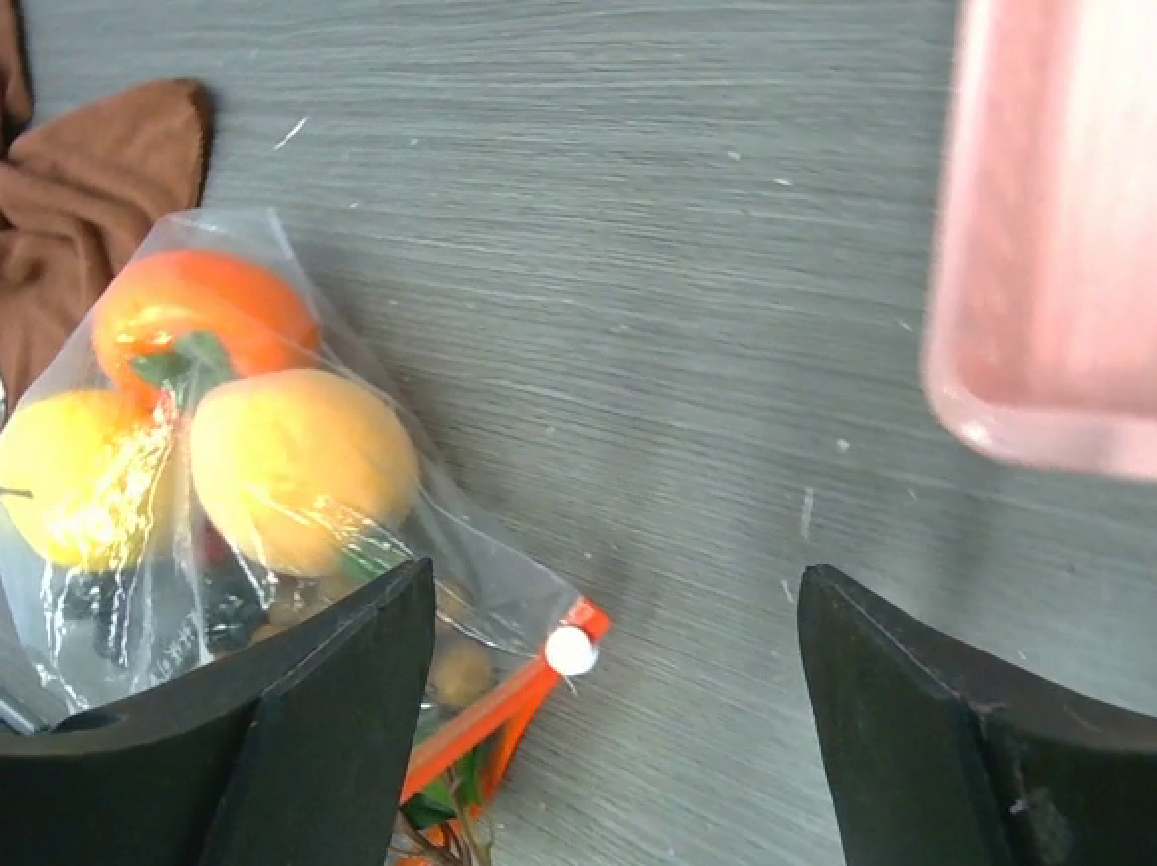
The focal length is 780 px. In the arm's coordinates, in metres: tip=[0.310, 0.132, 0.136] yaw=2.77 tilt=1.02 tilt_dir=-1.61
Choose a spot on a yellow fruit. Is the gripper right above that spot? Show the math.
Yellow fruit: at (86, 457)
Where the gripper would land: (796, 559)
Error right in the image ≈ -0.267 m
Error up in the image ≈ 0.040 m
Image right, in the arm's axes = (cos(yaw), sin(yaw)) = (cos(2.77), sin(2.77)) = (-0.932, 0.363)
Image up, in the arm's axes = (-sin(yaw), cos(yaw)) = (-0.363, -0.932)
Move = error right × image right + error up × image up = -0.267 × (-0.932, 0.363) + 0.040 × (-0.363, -0.932) = (0.234, -0.134) m
New position = tip + move = (0.310, 0.132) + (0.234, -0.134) = (0.544, -0.002) m
Distance to move = √(0.234² + (-0.134)²) = 0.270 m
Lined up (within 0.02 m)? 0.270 ≥ 0.02, so no
